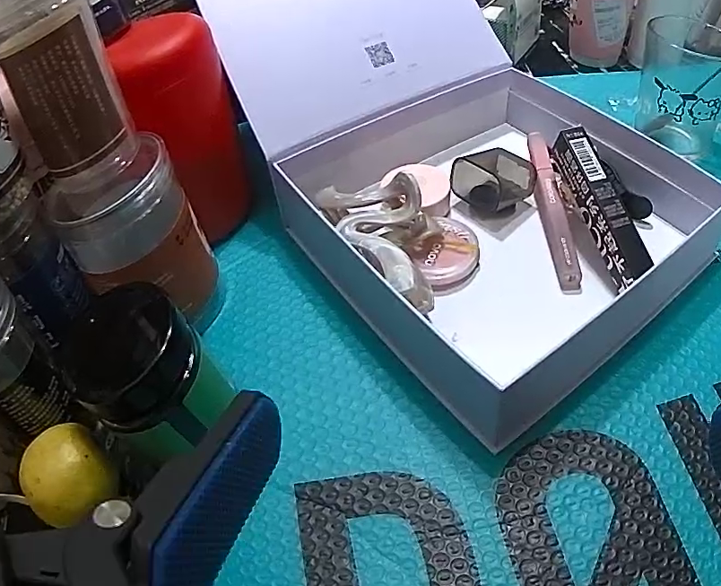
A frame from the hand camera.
Q: Looking at this photo, what's the depth of point <277, 440>?
A: 0.122 metres
Q: Identify whichever of point <94, 11> and point <314, 540> lies farther from the camera.
A: Point <94, 11>
Q: What's the depth of point <664, 102> in this frame?
A: 0.367 metres
Q: What is the depth value of point <713, 368>?
A: 0.274 metres
Q: Point <313, 93> is how far from the camera?
A: 0.370 metres
Q: Measure the straight-line distance from point <277, 440> to point <664, 102>.
A: 0.400 metres
